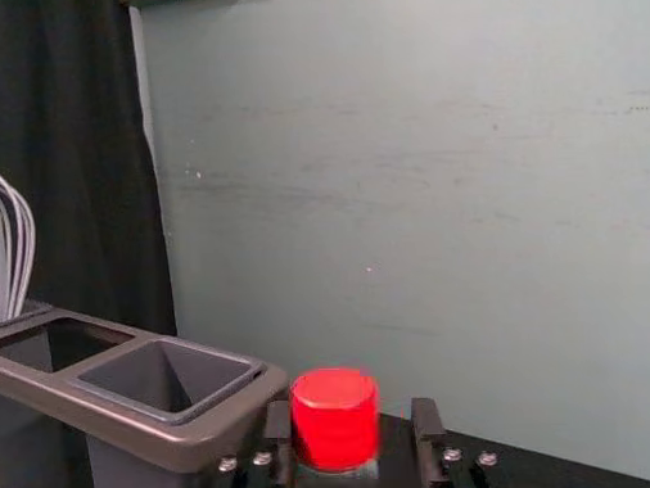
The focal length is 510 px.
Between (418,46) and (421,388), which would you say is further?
(421,388)

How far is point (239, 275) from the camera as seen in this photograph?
0.884 metres

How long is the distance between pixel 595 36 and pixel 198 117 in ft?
1.947

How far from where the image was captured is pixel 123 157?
87.0 cm

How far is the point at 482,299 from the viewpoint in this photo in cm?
69.5

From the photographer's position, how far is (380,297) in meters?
0.766

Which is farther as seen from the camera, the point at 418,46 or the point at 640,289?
the point at 418,46

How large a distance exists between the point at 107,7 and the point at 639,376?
949 millimetres

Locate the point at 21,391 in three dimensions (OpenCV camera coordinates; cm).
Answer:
(-12.6, 6.1, 20.7)

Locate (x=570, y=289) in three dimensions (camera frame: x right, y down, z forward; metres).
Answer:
(0.308, 0.057, 0.637)

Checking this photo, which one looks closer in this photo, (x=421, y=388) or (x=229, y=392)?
(x=229, y=392)

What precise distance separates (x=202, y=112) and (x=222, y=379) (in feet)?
2.317

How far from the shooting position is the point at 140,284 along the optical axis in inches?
35.90

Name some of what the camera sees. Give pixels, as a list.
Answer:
- red cap (337, 418)

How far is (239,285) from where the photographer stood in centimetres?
89.0

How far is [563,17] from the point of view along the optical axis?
0.572m

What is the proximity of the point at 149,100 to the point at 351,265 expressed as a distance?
0.468 meters

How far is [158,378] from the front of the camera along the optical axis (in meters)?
0.236
